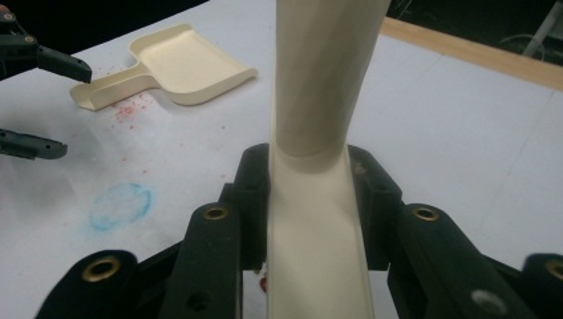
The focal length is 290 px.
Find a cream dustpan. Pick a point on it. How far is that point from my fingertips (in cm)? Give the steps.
Where the fingertips would meet: pixel (303, 176), depth: about 11.2 cm
Cream dustpan: pixel (182, 67), depth: about 37.1 cm
Ahead = object depth - fingertip depth = 37.1 - 11.2 = 25.9 cm
Right of the fingertips: about -13.6 cm
Down from the fingertips: about -12.5 cm
Total distance = sqrt(ahead^2 + right^2 + down^2) = sqrt(25.9^2 + (-13.6)^2 + (-12.5)^2) = 31.8 cm
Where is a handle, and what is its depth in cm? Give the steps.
Position in the image: (116, 87)
Opposite edges: (75, 102), (151, 74)
Span in pixels = sqrt((151 - 75)^2 + (102 - 74)^2) = 81 px
True span: about 8.8 cm
Distance from the camera = focal length * true span / span in pixels = 290 * 8.8 / 81 = 31.5 cm
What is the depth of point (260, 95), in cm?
32.6
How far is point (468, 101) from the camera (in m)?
0.303
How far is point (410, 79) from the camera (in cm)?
33.4
